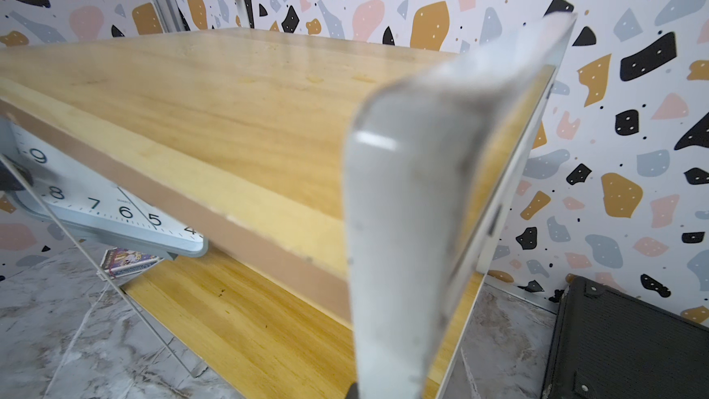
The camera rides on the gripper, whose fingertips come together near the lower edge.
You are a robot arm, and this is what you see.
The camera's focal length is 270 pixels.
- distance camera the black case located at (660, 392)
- about 11.6 inches
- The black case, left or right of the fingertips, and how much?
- 11.8 inches right
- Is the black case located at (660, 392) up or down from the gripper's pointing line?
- down
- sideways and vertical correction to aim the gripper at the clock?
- 9.8 inches left, 0.1 inches up
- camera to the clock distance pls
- about 9.3 inches
